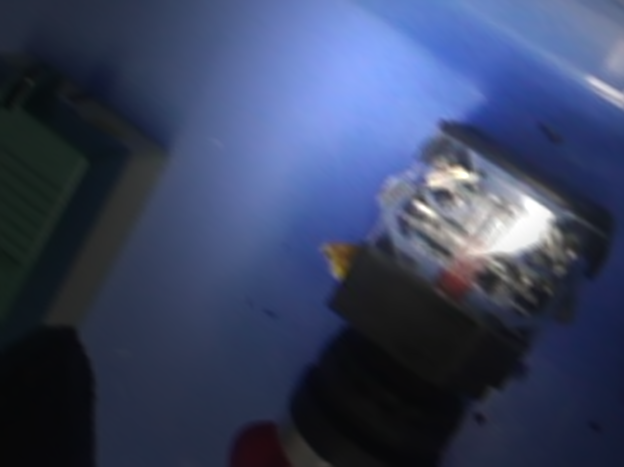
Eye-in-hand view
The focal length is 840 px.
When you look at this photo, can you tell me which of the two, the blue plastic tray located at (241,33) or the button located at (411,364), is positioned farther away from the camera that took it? the blue plastic tray
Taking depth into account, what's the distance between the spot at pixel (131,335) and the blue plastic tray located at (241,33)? roughly 6.8 centimetres
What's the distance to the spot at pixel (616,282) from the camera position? roughly 14.8 centimetres
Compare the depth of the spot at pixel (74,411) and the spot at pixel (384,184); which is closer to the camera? the spot at pixel (74,411)
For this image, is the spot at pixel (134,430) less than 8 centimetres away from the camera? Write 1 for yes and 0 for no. 0
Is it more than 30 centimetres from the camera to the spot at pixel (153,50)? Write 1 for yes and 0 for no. 0
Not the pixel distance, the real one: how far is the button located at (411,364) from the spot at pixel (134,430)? roughly 7.8 centimetres
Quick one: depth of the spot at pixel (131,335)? roughly 18.5 centimetres
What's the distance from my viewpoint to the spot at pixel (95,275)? roughly 18.1 centimetres
